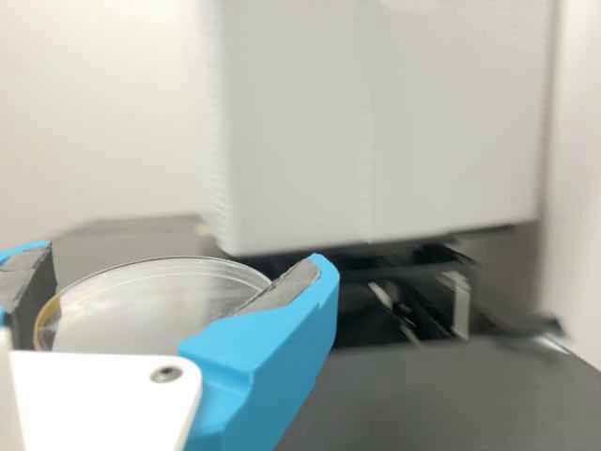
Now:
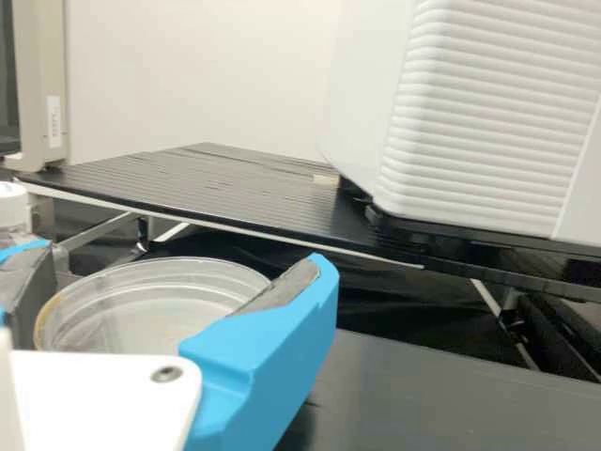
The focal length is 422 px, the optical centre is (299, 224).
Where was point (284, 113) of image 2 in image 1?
[165, 173]
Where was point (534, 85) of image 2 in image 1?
[312, 130]
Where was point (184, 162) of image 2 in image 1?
[65, 248]
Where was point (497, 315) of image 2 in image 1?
[390, 308]
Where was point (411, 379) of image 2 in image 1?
hidden
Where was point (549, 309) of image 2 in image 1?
[418, 292]
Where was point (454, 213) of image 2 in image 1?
[285, 243]
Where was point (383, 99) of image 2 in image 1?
[210, 161]
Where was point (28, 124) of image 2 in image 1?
out of view
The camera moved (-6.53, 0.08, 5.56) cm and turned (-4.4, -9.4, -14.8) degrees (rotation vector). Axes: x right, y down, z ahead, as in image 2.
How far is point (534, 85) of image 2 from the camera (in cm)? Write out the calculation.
Same point in image 1: (312, 130)
Lens distortion: small
Corrected for the turn = (312, 130) rotated by (4.4, 9.4, 14.8) degrees = (412, 109)
Shift in x = 412 - 534 = -122 px
Pixels from centre = 412 - 299 = 113 px
Depth = (focal length * move right - pixels from centre * move ahead) / shift = (422 * (-6.53) - 113 * 5.56) / (-122) = (-2755.66 - 628.28) / (-122) = -3383.94 / (-122) = 27.7 cm
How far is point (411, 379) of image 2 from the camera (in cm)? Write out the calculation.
Same point in image 1: hidden, so can't triangulate
Depth by eye ~ 17.9 cm
